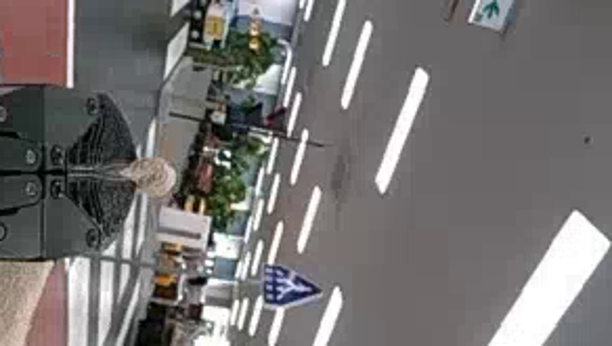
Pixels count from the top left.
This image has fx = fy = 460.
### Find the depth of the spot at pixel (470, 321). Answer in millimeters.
2807 mm.

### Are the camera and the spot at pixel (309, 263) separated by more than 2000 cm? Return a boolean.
False

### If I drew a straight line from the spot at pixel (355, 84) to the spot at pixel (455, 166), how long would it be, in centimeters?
340.4 cm.

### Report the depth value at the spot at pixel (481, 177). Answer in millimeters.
2977 mm.

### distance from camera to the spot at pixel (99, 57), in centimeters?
344.2 cm.

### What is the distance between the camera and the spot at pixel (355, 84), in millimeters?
6479 mm.

